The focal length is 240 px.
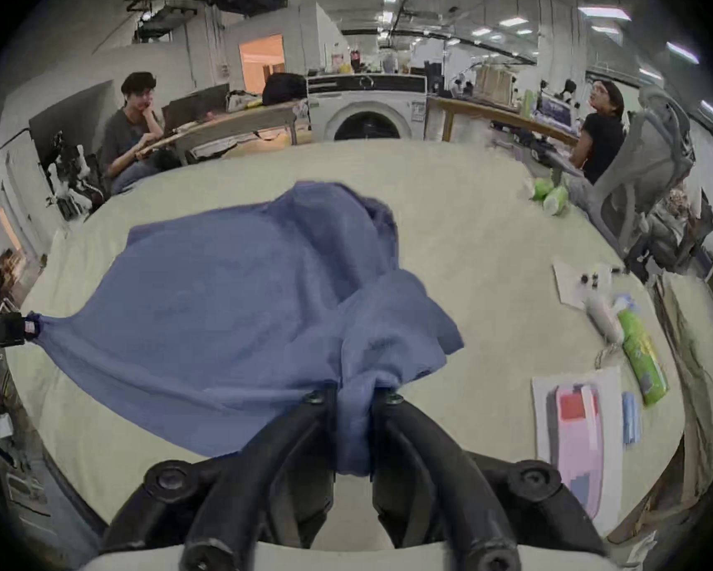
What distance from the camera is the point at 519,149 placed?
2.99 metres

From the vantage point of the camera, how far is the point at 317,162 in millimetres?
621

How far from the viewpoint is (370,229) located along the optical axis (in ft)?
1.00

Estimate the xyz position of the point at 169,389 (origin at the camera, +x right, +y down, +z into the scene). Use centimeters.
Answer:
(-19.8, 11.1, 18.3)

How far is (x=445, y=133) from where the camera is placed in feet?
3.38

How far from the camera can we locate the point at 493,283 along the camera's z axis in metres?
0.28

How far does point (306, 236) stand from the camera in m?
0.34

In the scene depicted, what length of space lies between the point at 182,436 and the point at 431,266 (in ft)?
1.12

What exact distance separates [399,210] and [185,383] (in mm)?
409

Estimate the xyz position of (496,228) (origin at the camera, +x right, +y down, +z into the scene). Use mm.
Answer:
(251, -101, 367)

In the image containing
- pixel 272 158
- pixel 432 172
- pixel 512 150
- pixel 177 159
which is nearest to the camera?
pixel 432 172

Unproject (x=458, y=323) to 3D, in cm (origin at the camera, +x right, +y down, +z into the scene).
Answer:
(11.4, 4.2, 24.7)

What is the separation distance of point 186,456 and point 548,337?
15.94 inches

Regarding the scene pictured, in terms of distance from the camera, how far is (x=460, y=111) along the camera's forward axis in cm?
88.8

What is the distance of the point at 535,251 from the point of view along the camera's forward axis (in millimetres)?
327

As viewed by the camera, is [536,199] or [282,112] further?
[282,112]

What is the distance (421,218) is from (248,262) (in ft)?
0.94

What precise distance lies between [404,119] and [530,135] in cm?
425.7

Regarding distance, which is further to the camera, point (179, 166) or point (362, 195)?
point (179, 166)

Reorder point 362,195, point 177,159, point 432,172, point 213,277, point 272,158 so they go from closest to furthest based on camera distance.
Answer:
point 213,277
point 362,195
point 432,172
point 272,158
point 177,159

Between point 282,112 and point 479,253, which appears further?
point 282,112

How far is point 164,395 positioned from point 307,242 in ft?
0.89

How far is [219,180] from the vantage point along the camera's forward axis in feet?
1.95
